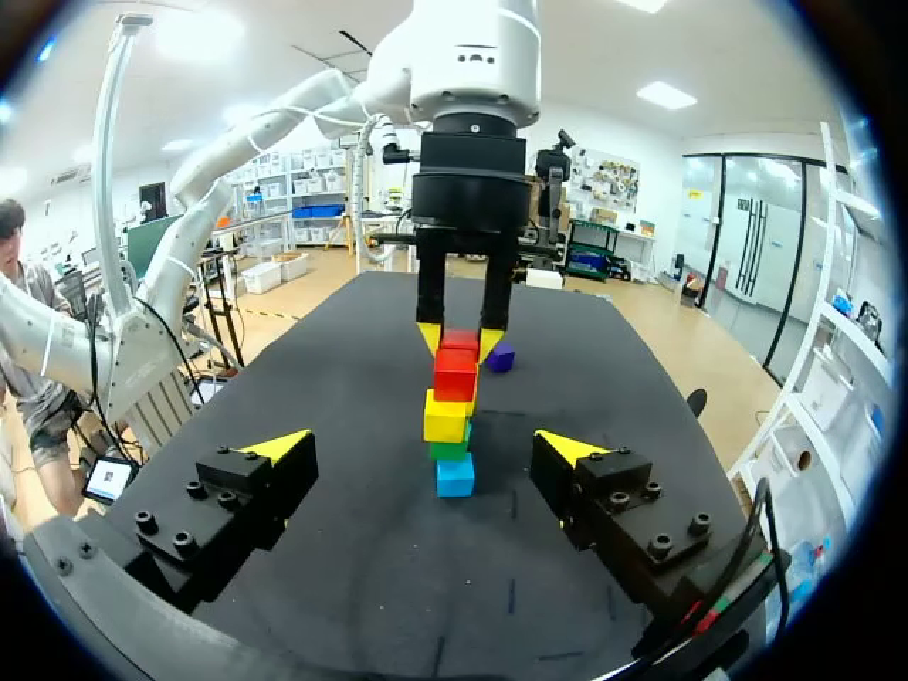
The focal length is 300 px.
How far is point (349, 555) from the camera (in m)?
0.176
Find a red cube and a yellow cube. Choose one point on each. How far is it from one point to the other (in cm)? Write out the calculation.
Red cube: pixel (456, 365), depth ≈ 21.6 cm
Yellow cube: pixel (446, 417), depth ≈ 21.1 cm
Gap across the image ≈ 3.9 cm
Depth gap = 21.6 - 21.1 = 0.5 cm
Straight-line distance = √(gap across the image² + depth gap²) = √(3.9² + 0.5²) = 3.9 cm
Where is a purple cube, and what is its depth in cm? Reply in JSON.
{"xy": [500, 361], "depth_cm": 40.4}
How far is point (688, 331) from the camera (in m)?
2.417
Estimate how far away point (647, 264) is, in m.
4.082
